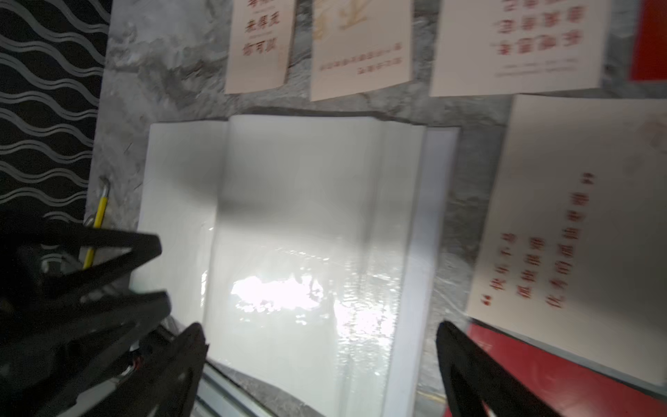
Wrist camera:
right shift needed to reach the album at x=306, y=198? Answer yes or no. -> no
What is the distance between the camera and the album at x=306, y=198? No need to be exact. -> 8 inches
